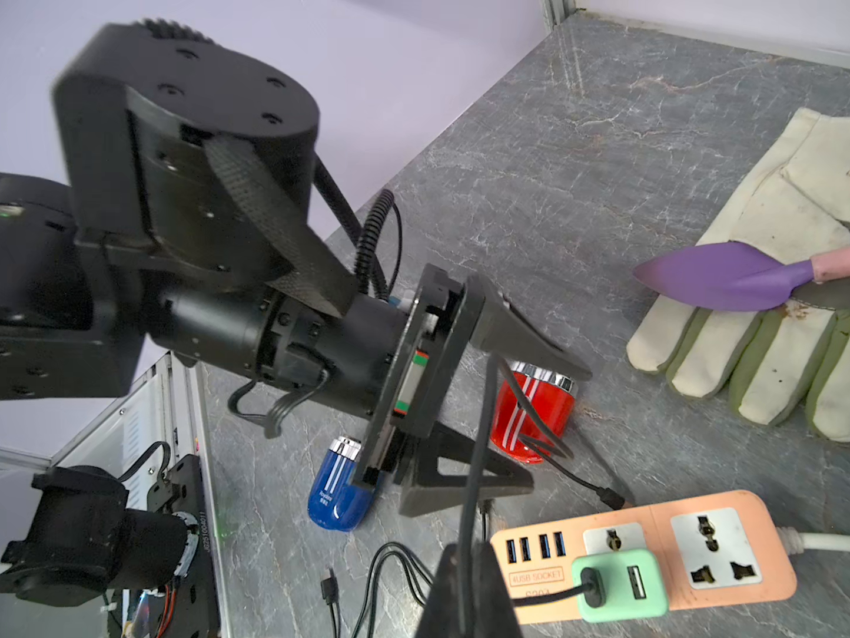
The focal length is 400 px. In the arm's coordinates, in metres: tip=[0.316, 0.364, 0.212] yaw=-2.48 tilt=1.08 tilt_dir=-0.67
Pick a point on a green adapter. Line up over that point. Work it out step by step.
Green adapter: pixel (633, 595)
Where the gripper would land: (592, 597)
Error right in the image ≈ 0.029 m
Error up in the image ≈ -0.001 m
Image right, in the arm's axes = (cos(yaw), sin(yaw)) = (cos(-2.48), sin(-2.48)) = (-0.789, -0.614)
Image up, in the arm's axes = (-sin(yaw), cos(yaw)) = (0.614, -0.789)
Move = error right × image right + error up × image up = 0.029 × (-0.789, -0.614) + (-0.001) × (0.614, -0.789) = (-0.023, -0.017) m
Goal = tip + move = (0.316, 0.364) + (-0.023, -0.017) = (0.293, 0.347) m
Distance to move = √((-0.023)² + (-0.017)²) = 0.029 m
Lined up to begin with (within 0.02 m)? 0.029 ≥ 0.02, so no
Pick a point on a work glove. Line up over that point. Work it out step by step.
Work glove: pixel (845, 182)
Where the gripper would land: (592, 597)
Error right in the image ≈ 0.225 m
Error up in the image ≈ 0.245 m
Image right, in the arm's axes = (cos(yaw), sin(yaw)) = (cos(-2.48), sin(-2.48)) = (-0.789, -0.614)
Image up, in the arm's axes = (-sin(yaw), cos(yaw)) = (0.614, -0.789)
Move = error right × image right + error up × image up = 0.225 × (-0.789, -0.614) + 0.245 × (0.614, -0.789) = (-0.027, -0.331) m
Goal = tip + move = (0.316, 0.364) + (-0.027, -0.331) = (0.289, 0.033) m
Distance to move = √((-0.027)² + (-0.331)²) = 0.332 m
Lined up to begin with (within 0.02 m)? 0.332 ≥ 0.02, so no
